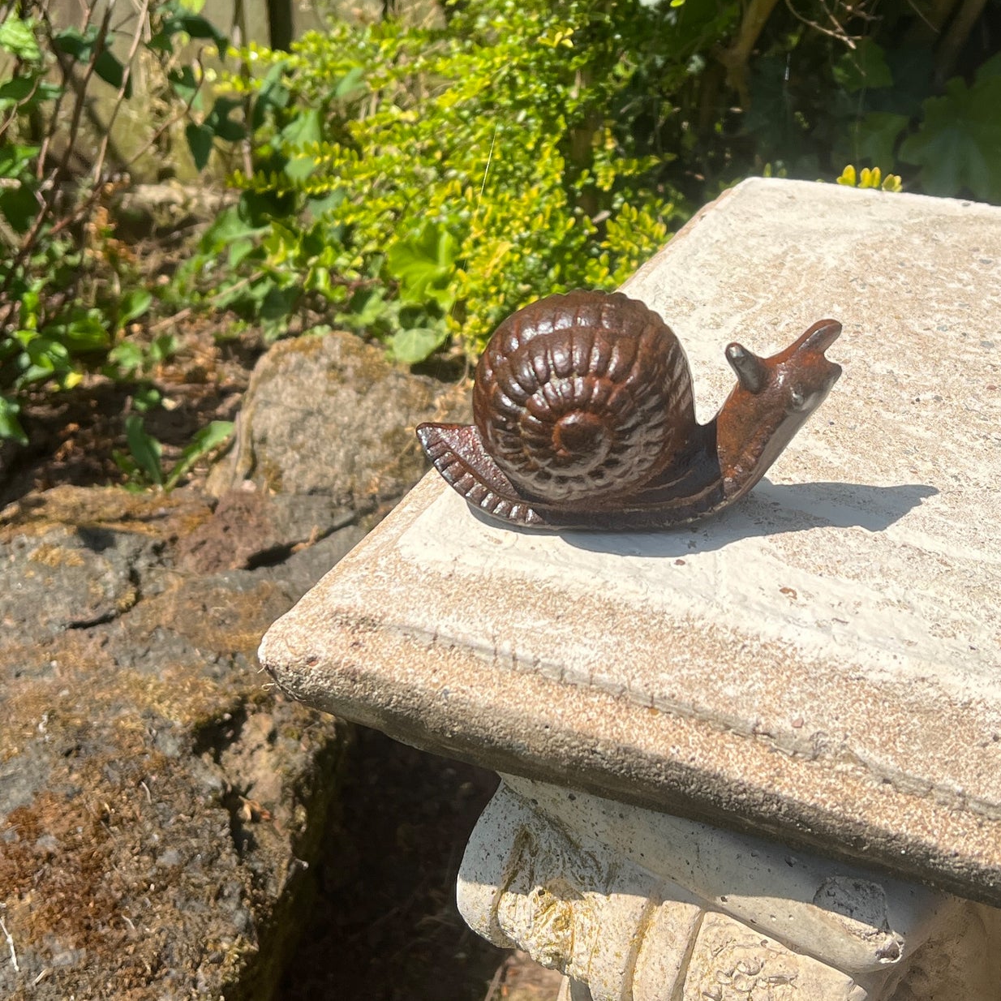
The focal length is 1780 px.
(1) What's the snail shell spiral near x=582, y=397's width?
Solution: Approximately 68 millimeters
(2) What's the distance to the ivy leaf near x=972, y=139 from the camera position?
Solution: Approximately 1036 millimeters
